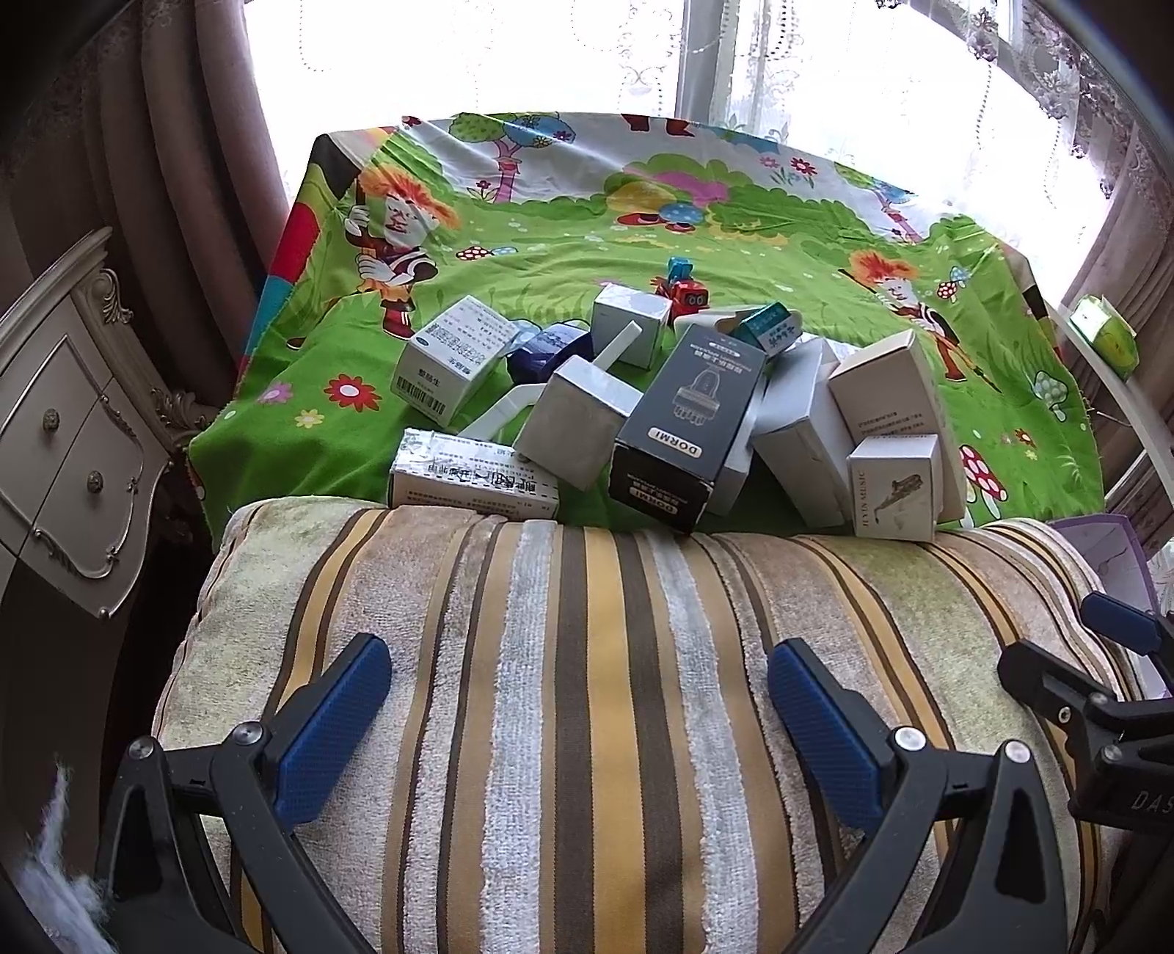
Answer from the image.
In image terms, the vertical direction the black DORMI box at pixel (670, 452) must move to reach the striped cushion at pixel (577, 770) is down.
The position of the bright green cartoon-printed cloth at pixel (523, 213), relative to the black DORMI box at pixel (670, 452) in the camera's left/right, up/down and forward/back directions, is 10 centimetres to the left, 32 centimetres up and 28 centimetres forward.
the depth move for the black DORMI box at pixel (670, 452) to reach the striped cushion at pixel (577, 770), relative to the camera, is closer
